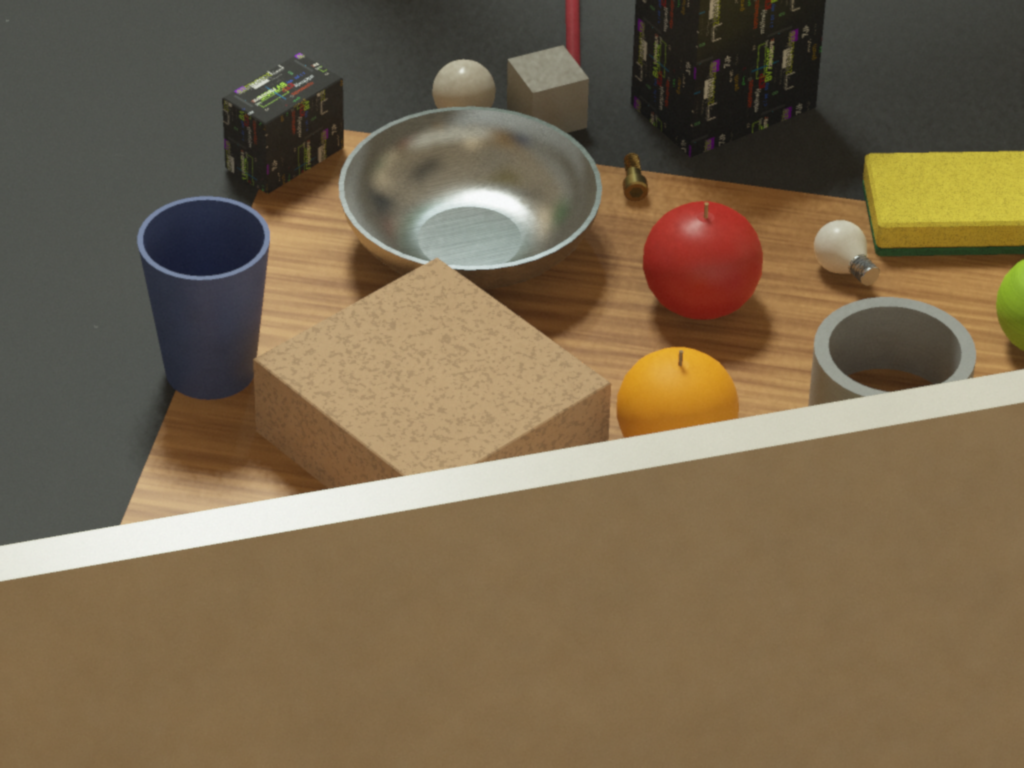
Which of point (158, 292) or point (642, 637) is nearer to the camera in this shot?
point (642, 637)

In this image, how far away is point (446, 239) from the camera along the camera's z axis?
2.197m

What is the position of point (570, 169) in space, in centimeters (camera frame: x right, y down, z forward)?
(3.6, -13.1, 221.0)

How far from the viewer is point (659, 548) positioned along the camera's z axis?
1551mm

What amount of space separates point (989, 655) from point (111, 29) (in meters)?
0.927

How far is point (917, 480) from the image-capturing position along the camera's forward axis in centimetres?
156.7

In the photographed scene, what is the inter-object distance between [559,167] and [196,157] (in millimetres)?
232

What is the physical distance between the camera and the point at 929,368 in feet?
6.910

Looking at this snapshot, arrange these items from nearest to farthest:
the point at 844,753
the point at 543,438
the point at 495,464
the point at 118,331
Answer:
the point at 495,464
the point at 844,753
the point at 543,438
the point at 118,331

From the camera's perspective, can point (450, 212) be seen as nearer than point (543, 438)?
No

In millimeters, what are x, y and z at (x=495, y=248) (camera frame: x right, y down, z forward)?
(-10, -82, 2191)

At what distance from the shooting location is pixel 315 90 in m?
2.223

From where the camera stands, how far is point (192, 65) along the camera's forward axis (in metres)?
2.335

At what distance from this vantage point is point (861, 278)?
2156 millimetres

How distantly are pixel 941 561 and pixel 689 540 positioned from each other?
127mm

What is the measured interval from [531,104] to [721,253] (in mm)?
215

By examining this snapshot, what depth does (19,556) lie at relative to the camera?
1471 millimetres

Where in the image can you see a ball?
(463,85)
